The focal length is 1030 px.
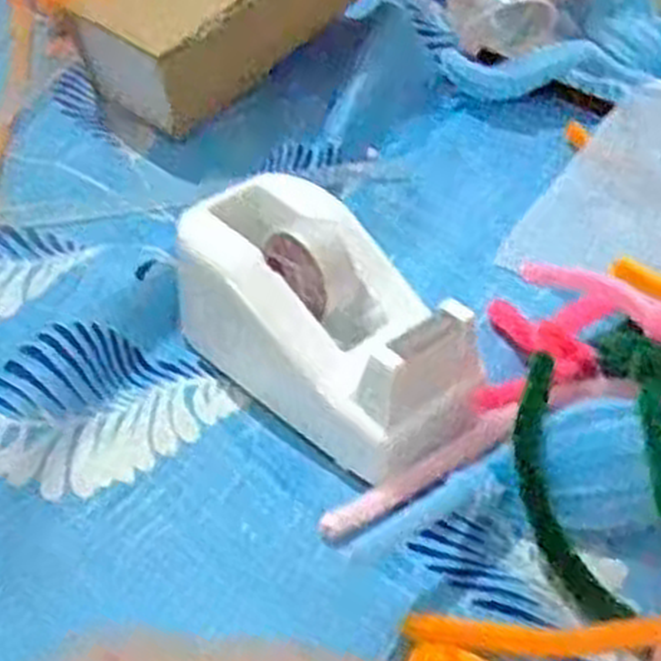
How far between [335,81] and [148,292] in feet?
0.505

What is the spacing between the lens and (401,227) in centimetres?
39.3

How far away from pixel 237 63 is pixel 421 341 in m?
0.189

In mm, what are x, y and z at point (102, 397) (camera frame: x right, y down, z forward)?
(-70, 21, 318)

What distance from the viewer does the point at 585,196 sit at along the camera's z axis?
400mm

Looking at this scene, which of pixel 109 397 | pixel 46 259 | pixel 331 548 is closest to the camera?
pixel 331 548

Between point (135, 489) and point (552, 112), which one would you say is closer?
point (135, 489)

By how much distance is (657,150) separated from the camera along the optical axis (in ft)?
1.356

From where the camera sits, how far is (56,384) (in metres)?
0.311

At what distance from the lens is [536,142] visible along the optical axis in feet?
1.410

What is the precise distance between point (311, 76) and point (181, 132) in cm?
6.5

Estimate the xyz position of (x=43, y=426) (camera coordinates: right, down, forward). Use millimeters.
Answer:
(-83, 28, 299)

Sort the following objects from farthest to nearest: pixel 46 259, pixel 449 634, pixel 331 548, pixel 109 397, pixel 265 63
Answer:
1. pixel 265 63
2. pixel 46 259
3. pixel 109 397
4. pixel 331 548
5. pixel 449 634

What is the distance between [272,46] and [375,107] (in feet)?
0.167

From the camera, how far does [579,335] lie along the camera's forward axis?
0.334 metres

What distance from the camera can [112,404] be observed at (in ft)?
1.043

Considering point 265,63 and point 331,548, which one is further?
point 265,63

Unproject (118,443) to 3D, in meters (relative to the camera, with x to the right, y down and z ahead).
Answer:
(-0.064, 0.034, 0.310)

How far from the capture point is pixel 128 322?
34.1 centimetres

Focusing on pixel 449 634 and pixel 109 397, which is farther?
pixel 109 397

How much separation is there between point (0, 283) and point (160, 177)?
83 millimetres

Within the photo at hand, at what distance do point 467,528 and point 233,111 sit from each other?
22.1 cm

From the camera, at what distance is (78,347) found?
0.323 metres
